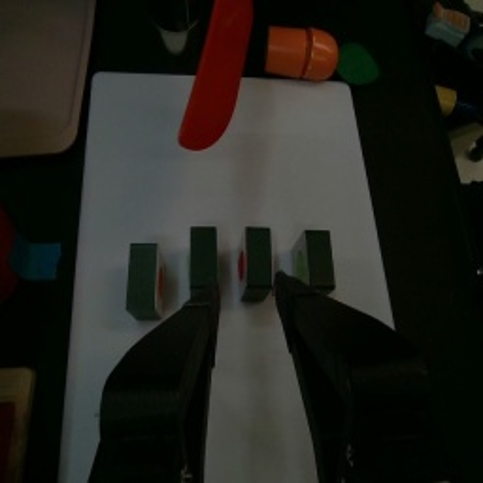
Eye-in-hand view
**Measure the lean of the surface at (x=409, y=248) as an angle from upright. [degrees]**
90

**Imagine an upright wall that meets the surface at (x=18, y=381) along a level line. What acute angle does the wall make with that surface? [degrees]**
74

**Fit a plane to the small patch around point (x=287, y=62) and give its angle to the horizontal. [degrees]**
64

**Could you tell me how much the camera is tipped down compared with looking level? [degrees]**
69

